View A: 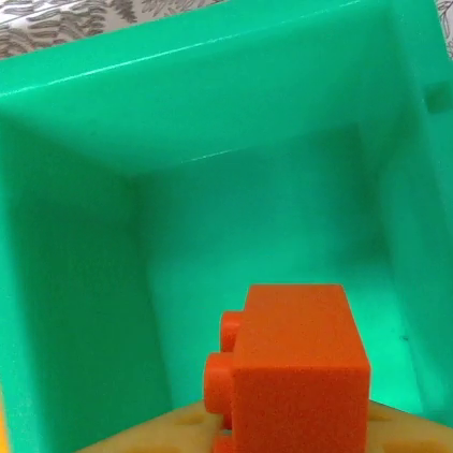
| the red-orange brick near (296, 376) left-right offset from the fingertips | 0.1cm to the right |
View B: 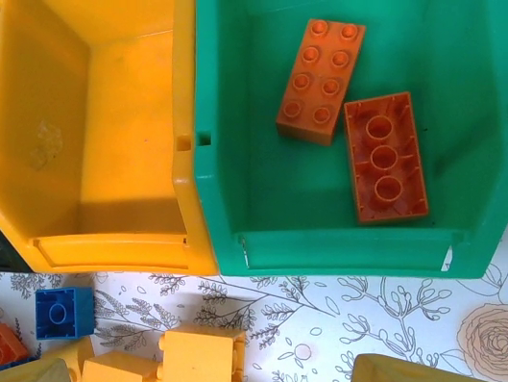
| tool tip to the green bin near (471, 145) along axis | 8.0cm |
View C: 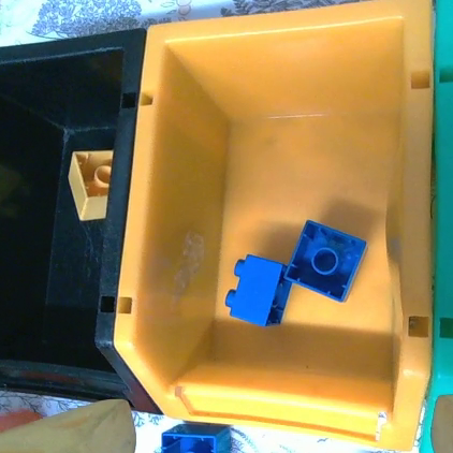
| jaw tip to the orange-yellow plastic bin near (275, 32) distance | 14.7cm |
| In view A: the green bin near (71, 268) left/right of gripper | left |
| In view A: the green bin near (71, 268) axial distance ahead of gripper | 4.1cm |
